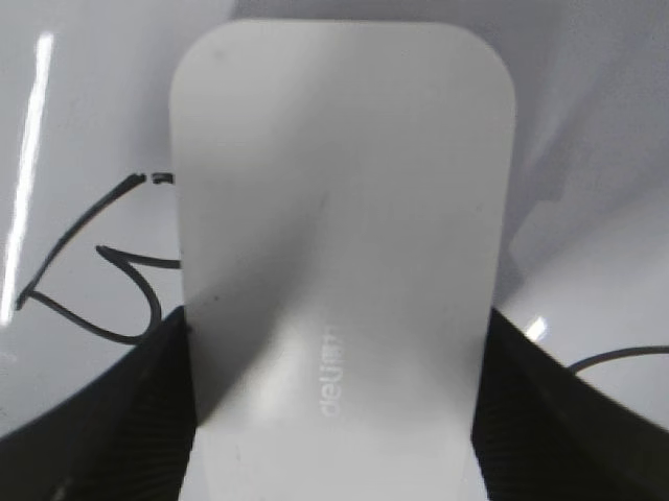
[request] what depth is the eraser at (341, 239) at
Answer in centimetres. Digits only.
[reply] 10.2
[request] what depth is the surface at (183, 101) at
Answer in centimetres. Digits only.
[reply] 9.5
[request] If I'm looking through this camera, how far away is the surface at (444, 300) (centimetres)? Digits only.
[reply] 10.4
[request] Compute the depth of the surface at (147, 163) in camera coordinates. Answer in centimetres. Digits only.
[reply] 12.6
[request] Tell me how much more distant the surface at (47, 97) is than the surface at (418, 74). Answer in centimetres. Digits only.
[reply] 3.2
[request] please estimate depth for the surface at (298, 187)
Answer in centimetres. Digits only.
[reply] 9.9
